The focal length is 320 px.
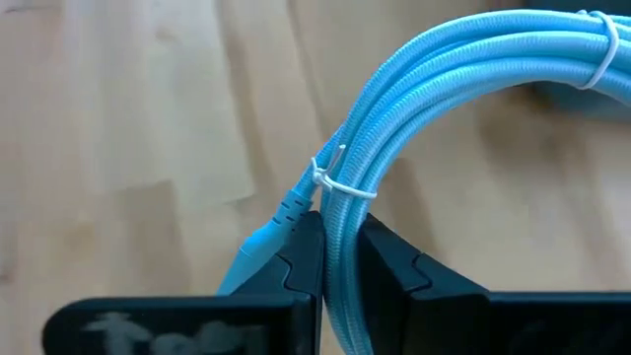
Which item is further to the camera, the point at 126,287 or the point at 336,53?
the point at 336,53

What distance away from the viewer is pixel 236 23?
18.8 cm

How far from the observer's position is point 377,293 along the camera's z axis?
8.2 centimetres

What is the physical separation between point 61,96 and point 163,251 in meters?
0.108

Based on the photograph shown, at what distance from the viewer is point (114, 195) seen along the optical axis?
0.170 meters

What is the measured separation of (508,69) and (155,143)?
0.166m

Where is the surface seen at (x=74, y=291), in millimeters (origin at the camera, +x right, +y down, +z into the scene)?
(-121, 58, 160)

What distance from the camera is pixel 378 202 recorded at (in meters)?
0.169

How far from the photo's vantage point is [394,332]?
71 mm

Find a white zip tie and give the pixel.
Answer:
[339,182]

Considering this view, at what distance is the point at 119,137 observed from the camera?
0.576ft

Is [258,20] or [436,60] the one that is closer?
[436,60]

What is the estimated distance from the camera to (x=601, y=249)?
0.167m

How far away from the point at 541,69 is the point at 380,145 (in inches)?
1.91

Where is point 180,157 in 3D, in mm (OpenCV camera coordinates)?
(-72, -10, 173)

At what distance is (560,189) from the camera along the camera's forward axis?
17.3 centimetres

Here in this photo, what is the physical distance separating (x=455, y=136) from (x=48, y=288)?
0.746ft

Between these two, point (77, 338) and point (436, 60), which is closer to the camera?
point (77, 338)
